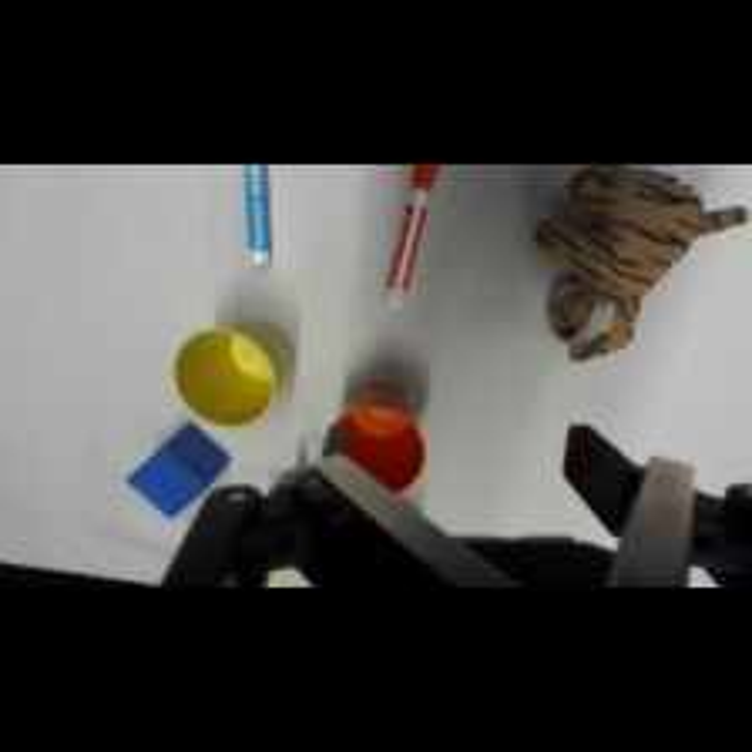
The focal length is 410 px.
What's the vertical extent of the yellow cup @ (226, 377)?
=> About 7.8 centimeters
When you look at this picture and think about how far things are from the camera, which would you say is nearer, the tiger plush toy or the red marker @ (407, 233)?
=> The tiger plush toy
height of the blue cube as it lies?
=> About 5.1 centimeters
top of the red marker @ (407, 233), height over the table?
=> About 1.7 centimeters
